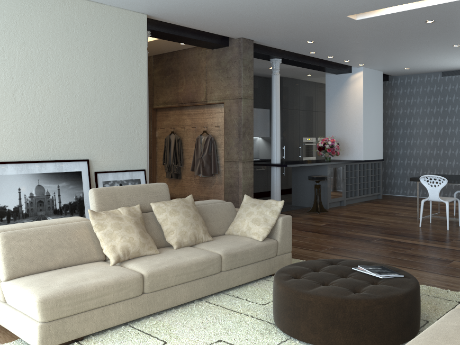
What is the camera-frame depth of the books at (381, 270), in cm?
349.6
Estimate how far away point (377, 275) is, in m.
3.474
